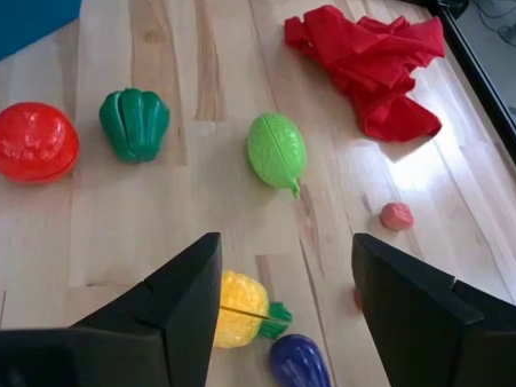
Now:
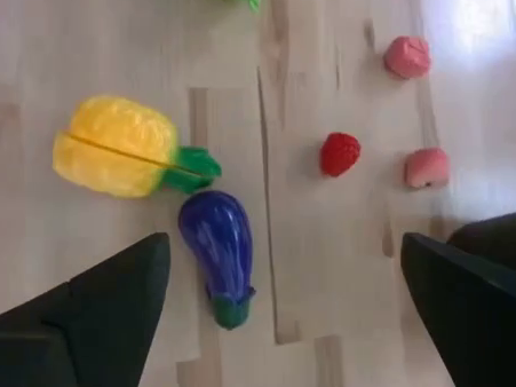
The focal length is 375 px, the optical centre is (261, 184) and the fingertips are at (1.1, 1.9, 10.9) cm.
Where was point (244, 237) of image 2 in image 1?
[324, 367]
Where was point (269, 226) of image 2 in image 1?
[329, 357]
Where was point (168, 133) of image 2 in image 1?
[262, 293]
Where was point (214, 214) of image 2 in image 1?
[298, 352]
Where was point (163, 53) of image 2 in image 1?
[232, 230]
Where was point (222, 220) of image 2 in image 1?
[305, 355]
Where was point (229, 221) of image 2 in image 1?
[312, 356]
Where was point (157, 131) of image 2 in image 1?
[256, 292]
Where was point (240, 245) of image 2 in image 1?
[324, 374]
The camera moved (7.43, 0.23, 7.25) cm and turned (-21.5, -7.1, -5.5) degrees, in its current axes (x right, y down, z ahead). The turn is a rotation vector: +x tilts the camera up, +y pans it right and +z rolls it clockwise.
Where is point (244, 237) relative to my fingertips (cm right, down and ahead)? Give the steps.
In image 1: (324, 367)
Lens distortion: small
Corrected for the turn = (324, 367) rotated by (21.5, 7.1, 5.5) degrees = (354, 223)
Parallax in x = 354 - 244 = 110 px
Pixels from centre = 354 - 261 = 93 px
Depth = (focal length * move right - pixels from centre * move ahead) / parallax = (375 * 7.43 - 93 * 7.25) / 110 = (2786.25 - 674.25) / 110 = 2112 / 110 = 19.2 cm
Right of the camera = (x - centre x) * depth / focal length = (244 - 261) * 19.2 / 375 = -0.9 cm
Down from the camera = (y - centre y) * depth / focal length = (237 - 184) * 19.2 / 375 = 2.7 cm
Offset = (right, down, depth) - fingertips = (-0.9, 2.7, 19.2) - (1.1, 1.9, 10.9) = (-2.0, 0.8, 8.3) cm
Between the fingers? no
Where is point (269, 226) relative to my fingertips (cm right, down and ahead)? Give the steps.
In image 1: (329, 357)
Lens distortion: small
Corrected for the turn = (329, 357) rotated by (21.5, 7.1, 5.5) degrees = (360, 215)
Parallax in x = 360 - 269 = 91 px
Pixels from centre = 360 - 261 = 99 px
Depth = (focal length * move right - pixels from centre * move ahead) / parallax = (375 * 7.43 - 99 * 7.25) / 91 = (2786.25 - 717.75) / 91 = 2068.5 / 91 = 22.7 cm
Right of the camera = (x - centre x) * depth / focal length = (269 - 261) * 22.7 / 375 = 0.5 cm
Down from the camera = (y - centre y) * depth / focal length = (226 - 184) * 22.7 / 375 = 2.5 cm
Offset = (right, down, depth) - fingertips = (0.5, 2.5, 22.7) - (1.1, 1.9, 10.9) = (-0.6, 0.6, 11.8) cm
Between the fingers? no
